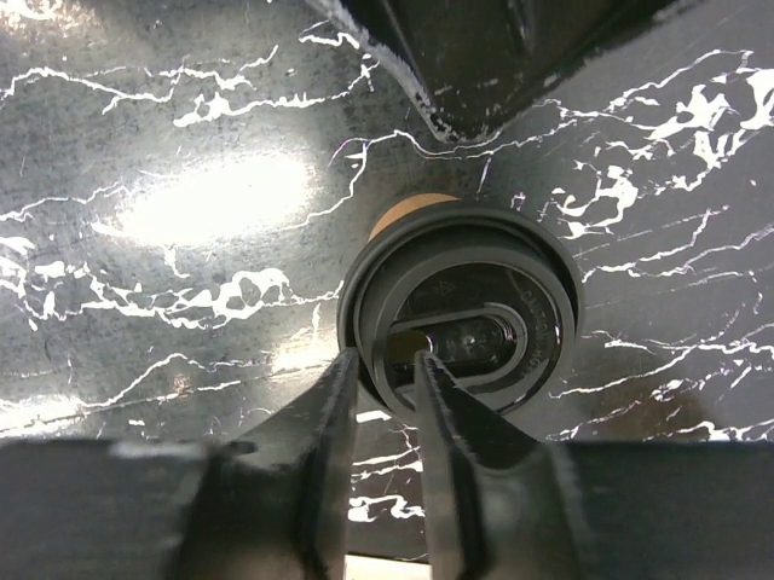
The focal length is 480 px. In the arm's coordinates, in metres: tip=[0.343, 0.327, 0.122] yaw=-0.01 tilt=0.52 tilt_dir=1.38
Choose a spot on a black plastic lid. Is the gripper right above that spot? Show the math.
Black plastic lid: at (466, 317)
Going straight down, the gripper lands at: (385, 352)
Error right in the image ≈ 0.028 m
Error up in the image ≈ 0.008 m
Image right, in the arm's axes = (cos(yaw), sin(yaw)) = (cos(-0.01), sin(-0.01)) = (1.000, -0.010)
Image up, in the arm's axes = (-sin(yaw), cos(yaw)) = (0.010, 1.000)
Move = error right · image right + error up · image up = 0.028 · (1.000, -0.010) + 0.008 · (0.010, 1.000) = (0.028, 0.008) m
Goal = tip + move = (0.343, 0.327) + (0.028, 0.008) = (0.371, 0.335) m
Distance to move = √(0.028² + 0.008²) = 0.029 m
Lined up (within 0.02 m)? 0.029 ≥ 0.02, so no
